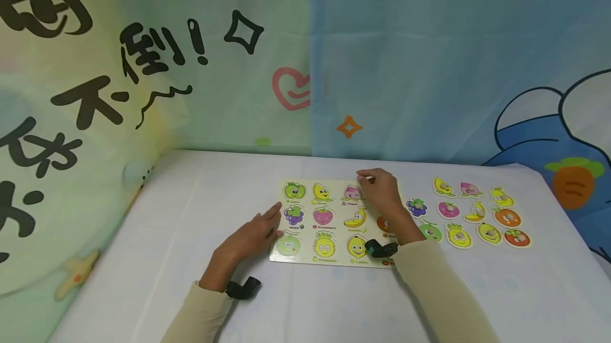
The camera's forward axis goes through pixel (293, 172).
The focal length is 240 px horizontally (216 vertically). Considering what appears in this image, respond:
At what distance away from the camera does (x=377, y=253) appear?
0.440m

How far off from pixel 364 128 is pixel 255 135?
0.921ft

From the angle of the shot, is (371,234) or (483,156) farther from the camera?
(483,156)

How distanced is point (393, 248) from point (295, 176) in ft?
0.954

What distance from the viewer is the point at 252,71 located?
481 millimetres

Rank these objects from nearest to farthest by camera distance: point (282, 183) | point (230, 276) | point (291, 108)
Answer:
point (230, 276) < point (291, 108) < point (282, 183)

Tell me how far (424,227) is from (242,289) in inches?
15.74

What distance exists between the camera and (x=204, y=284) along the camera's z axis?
387mm

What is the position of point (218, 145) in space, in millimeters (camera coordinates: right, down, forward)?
(-206, -82, 653)

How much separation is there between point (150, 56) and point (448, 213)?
2.381ft

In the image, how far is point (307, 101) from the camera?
0.527 m

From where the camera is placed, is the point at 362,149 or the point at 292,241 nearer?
the point at 292,241

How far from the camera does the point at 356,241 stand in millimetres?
502

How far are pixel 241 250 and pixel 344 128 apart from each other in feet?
1.276

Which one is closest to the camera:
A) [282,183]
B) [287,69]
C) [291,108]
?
[287,69]

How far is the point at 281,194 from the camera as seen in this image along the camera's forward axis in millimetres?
581

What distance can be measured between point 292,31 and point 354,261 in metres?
0.495

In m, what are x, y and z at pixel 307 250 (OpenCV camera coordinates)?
(0.030, 0.182, 0.492)

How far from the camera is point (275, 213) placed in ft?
1.783

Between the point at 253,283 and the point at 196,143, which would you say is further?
the point at 196,143

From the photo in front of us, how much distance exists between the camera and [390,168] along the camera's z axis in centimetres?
63.3

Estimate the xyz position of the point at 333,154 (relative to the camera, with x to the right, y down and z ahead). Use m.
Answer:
(0.113, -0.055, 0.672)

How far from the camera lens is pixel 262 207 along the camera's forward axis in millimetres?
566
